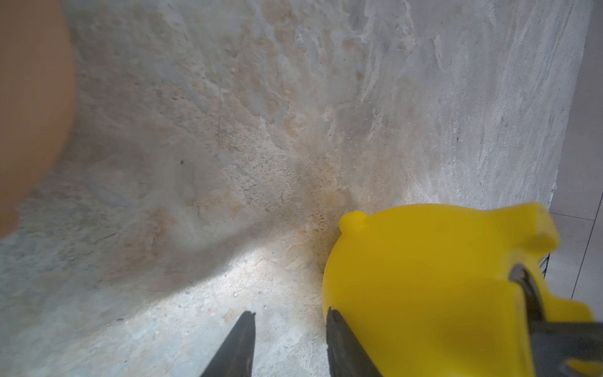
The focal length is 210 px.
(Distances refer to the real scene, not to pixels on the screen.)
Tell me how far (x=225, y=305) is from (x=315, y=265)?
0.06 m

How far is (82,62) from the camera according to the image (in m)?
0.07

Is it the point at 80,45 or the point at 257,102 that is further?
the point at 257,102

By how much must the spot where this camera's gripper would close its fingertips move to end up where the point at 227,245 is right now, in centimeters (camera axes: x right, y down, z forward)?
(-3.3, -2.8, 1.2)

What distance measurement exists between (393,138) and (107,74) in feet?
0.51

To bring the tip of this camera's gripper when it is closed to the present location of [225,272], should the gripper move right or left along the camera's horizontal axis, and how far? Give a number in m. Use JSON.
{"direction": "left", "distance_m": 0.035}

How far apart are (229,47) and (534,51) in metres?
0.33

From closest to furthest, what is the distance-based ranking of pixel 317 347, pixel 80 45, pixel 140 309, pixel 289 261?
pixel 80 45 → pixel 140 309 → pixel 289 261 → pixel 317 347

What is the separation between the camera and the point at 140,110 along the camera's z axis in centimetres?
7.9

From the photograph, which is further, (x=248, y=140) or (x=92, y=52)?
(x=248, y=140)

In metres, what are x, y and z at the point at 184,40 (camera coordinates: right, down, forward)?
(-0.042, -0.057, 0.081)

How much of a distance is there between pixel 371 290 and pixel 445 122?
0.16m

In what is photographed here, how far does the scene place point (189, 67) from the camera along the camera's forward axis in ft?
0.28

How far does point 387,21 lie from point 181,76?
123mm

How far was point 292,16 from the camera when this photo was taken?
3.93 inches

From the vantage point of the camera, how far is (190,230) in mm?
98

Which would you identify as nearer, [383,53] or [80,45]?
[80,45]

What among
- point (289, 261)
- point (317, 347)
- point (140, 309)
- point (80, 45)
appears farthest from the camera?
point (317, 347)

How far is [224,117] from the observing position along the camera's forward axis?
94mm

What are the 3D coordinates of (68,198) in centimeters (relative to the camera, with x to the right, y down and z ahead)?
(-8.1, 0.0, 7.6)

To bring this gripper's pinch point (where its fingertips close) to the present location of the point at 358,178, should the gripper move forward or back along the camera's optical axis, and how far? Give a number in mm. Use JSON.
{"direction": "forward", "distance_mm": 46}

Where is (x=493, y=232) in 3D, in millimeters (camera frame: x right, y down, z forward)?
(78, 12, 81)

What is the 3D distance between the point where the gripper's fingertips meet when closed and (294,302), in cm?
4.4

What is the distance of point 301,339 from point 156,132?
0.15m

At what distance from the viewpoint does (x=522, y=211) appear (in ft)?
0.27

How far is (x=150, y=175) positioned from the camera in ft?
0.28

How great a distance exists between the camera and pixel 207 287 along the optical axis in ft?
0.35
